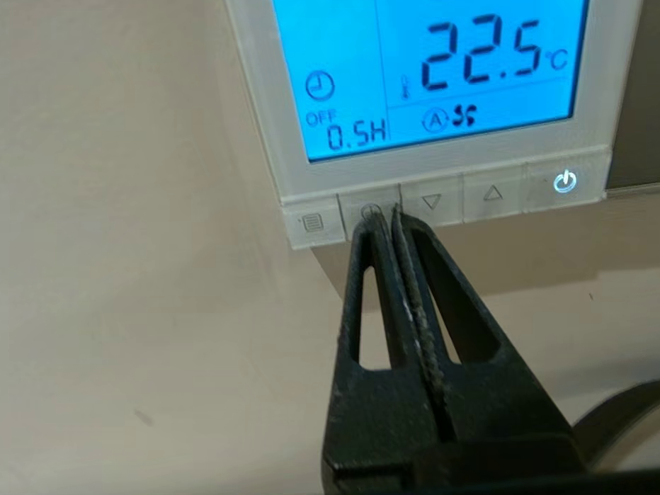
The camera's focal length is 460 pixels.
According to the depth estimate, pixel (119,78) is 11.4 cm from the camera.
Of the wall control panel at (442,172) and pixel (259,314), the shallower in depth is the wall control panel at (442,172).
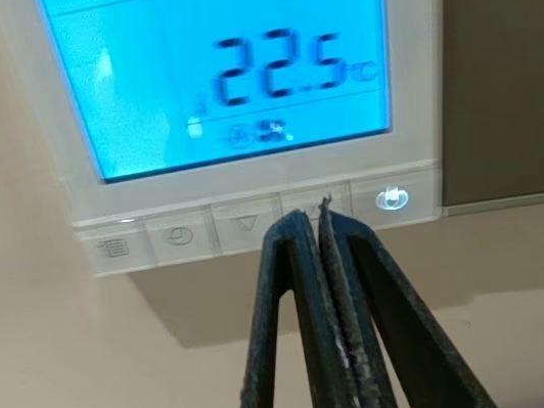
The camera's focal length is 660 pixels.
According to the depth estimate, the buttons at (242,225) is 15.2 cm from the camera.
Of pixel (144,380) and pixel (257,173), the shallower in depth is pixel (257,173).
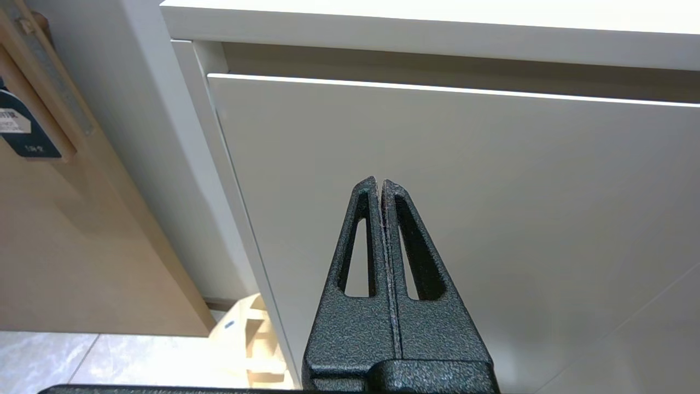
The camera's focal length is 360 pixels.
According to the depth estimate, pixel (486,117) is 21.3 cm from the camera.
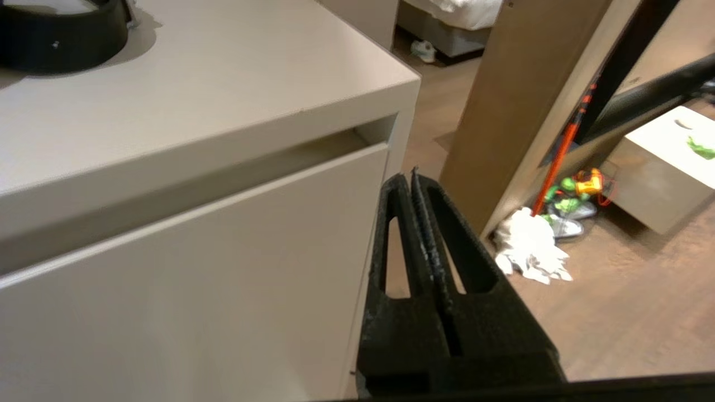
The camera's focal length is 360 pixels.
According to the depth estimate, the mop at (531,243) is 116.8 cm from the camera.
